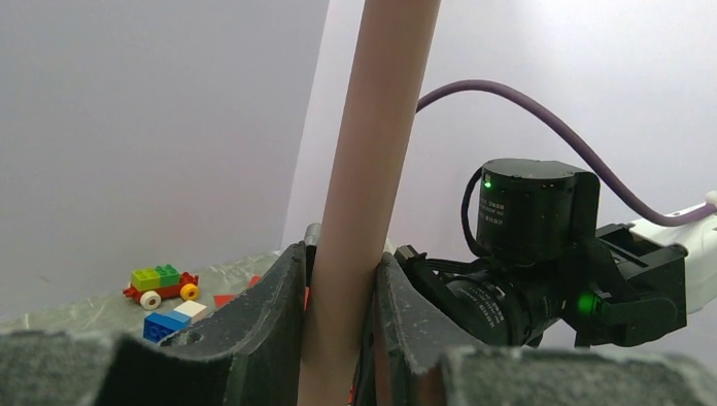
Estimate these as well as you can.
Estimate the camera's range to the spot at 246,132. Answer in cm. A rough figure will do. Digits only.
83
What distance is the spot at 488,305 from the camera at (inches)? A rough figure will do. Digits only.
10
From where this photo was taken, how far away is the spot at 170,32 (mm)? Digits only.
652
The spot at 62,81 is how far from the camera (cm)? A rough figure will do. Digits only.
56
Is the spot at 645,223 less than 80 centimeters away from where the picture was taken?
yep
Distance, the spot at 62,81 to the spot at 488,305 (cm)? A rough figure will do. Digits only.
58
